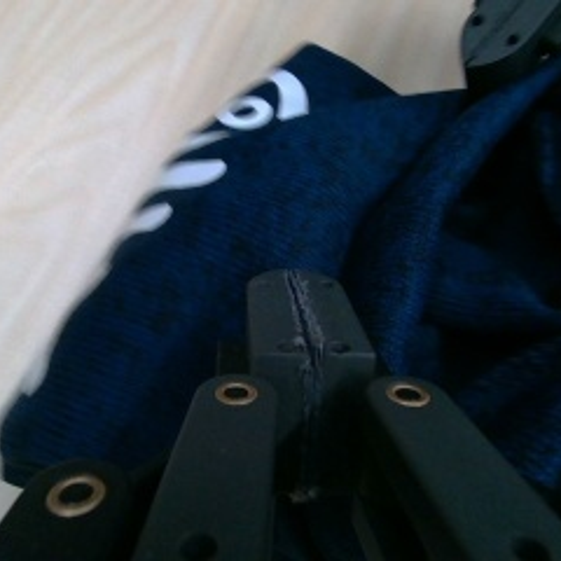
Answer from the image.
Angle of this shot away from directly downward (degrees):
27 deg
